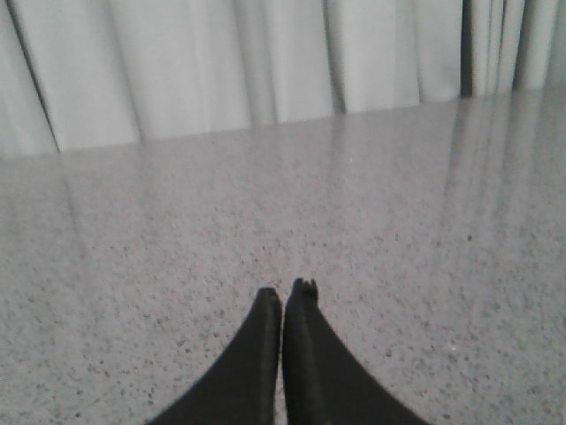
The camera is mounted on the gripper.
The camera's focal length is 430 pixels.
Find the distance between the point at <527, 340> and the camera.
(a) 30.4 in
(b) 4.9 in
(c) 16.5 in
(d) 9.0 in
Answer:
d
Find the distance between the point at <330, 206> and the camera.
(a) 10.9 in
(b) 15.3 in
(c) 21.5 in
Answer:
b
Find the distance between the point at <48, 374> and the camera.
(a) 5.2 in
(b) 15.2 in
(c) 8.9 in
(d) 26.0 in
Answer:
c
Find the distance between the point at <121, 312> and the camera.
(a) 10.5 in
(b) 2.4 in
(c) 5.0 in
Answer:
a
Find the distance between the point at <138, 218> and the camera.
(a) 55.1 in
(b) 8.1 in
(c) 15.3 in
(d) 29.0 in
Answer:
c
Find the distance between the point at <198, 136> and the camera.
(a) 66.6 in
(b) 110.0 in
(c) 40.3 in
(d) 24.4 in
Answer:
d
